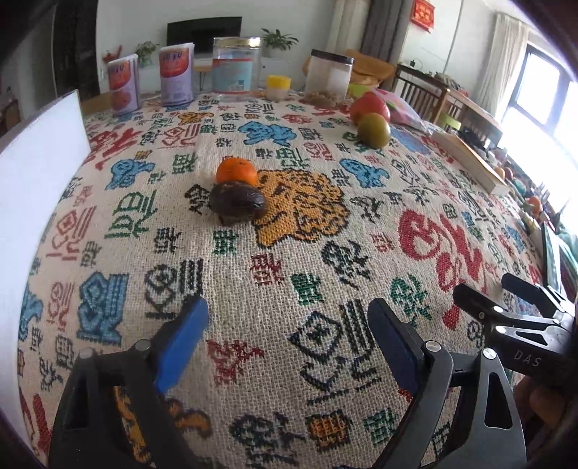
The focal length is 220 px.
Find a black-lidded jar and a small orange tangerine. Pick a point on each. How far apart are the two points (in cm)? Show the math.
Black-lidded jar: pixel (329, 75), depth: about 32.8 cm
Small orange tangerine: pixel (237, 170), depth: about 16.3 cm
Gap across the image: about 27.9 cm
Depth gap = 32.8 - 16.3 = 16.5 cm
Total distance = sqrt(gap across the image^2 + depth gap^2) = sqrt(27.9^2 + 16.5^2) = 32.4 cm
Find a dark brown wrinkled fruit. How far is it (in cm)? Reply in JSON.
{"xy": [237, 205], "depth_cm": 13.8}
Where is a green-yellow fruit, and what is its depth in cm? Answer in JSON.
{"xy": [374, 130], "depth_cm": 25.8}
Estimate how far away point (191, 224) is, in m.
0.150
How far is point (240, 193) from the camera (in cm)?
13.9
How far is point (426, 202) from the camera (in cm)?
20.8
